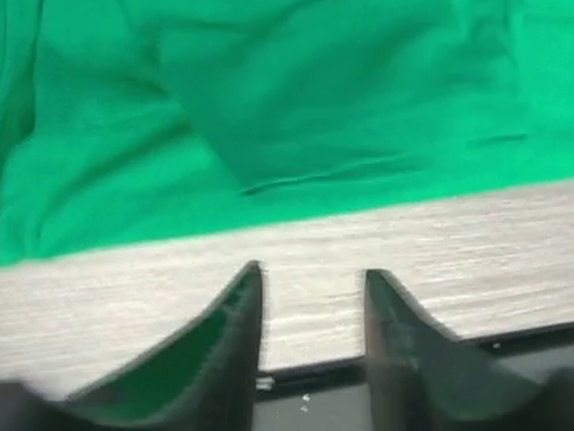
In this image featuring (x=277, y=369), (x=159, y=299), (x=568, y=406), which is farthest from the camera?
(x=277, y=369)

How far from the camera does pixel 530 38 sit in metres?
0.32

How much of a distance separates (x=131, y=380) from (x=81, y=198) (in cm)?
20.1

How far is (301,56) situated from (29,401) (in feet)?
0.85

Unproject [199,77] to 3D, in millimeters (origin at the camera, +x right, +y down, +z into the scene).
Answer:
(-37, -59, 269)

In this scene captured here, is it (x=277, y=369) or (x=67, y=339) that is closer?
(x=67, y=339)

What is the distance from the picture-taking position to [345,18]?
28.1 cm

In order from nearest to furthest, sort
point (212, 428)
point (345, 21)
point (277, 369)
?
point (212, 428), point (345, 21), point (277, 369)

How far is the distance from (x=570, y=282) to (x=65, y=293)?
0.30 m

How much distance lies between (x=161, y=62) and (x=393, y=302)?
0.18 metres

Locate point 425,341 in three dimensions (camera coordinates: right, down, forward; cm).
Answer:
(2.1, 1.9, 9.4)

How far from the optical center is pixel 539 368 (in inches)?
16.02

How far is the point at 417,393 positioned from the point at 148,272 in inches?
9.31

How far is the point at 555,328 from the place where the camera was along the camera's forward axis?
0.40 meters

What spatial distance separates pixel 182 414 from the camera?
0.205 ft

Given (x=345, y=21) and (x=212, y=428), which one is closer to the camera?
(x=212, y=428)

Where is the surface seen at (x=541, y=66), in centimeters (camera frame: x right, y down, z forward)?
(13.7, -8.0, 32.4)

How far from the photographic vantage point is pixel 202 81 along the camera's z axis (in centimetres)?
27.0

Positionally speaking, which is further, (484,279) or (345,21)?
(484,279)

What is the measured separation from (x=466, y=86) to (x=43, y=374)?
247mm

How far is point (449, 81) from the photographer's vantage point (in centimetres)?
30.7

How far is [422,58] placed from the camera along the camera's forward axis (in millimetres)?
298

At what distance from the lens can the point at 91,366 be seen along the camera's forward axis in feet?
0.99
